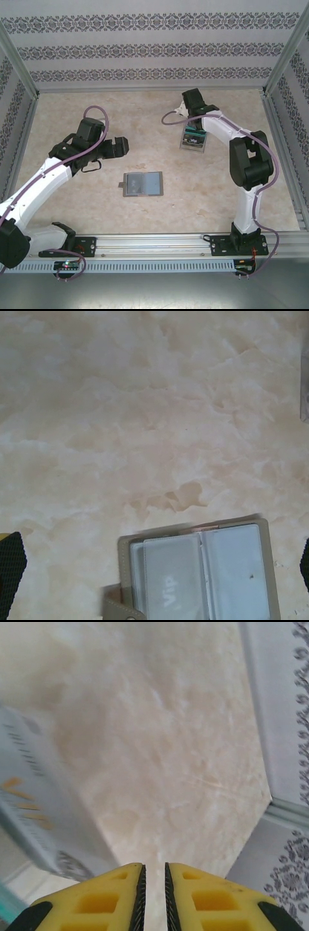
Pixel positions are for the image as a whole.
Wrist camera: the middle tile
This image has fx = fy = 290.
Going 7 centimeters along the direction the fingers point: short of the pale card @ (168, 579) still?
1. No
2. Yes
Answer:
2
